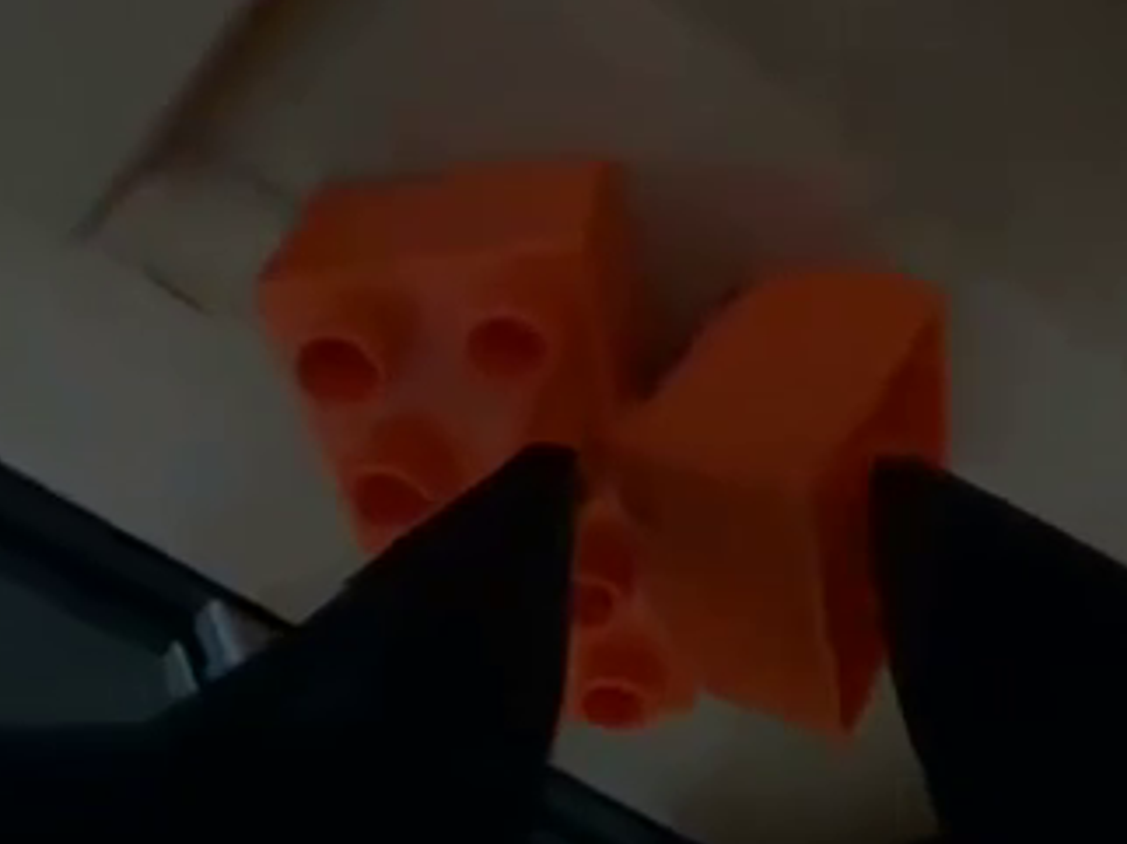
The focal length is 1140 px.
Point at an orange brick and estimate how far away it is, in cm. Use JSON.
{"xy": [799, 393], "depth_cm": 10.3}
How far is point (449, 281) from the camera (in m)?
0.103
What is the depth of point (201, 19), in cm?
10.5
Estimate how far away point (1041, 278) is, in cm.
11.4
